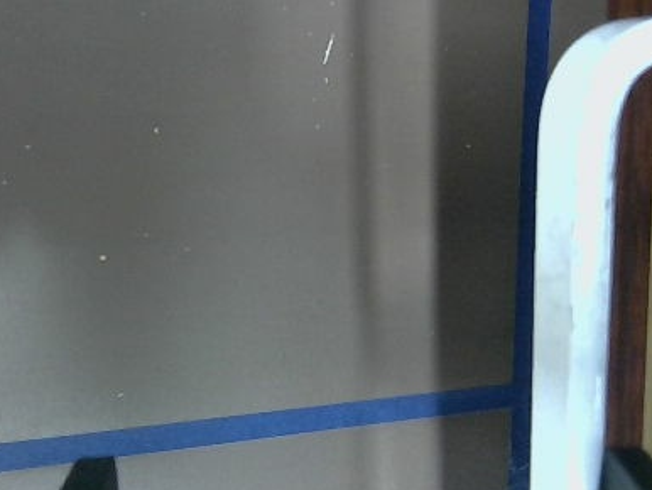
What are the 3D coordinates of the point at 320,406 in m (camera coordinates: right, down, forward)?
(-0.002, 0.059, 0.294)

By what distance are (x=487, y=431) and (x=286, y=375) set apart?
0.296ft

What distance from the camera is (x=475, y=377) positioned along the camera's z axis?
31.5 cm

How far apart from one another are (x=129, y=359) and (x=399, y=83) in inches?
5.28

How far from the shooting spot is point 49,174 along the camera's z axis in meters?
0.244

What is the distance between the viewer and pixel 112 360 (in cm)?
26.4

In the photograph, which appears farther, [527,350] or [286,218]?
[527,350]

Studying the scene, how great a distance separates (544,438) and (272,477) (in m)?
0.164

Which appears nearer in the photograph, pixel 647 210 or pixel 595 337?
pixel 595 337

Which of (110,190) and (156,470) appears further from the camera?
(156,470)

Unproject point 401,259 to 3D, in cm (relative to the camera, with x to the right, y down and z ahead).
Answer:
(2.8, 0.5, 29.2)

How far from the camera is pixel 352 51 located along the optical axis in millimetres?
269

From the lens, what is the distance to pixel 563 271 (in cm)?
13.7

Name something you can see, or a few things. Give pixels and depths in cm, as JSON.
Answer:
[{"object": "white handle", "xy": [581, 289], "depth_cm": 13.6}]

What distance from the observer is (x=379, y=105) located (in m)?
0.277

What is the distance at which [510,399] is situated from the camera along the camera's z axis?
1.058 ft

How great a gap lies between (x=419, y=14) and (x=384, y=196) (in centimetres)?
6.6

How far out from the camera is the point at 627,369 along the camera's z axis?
17.2 cm
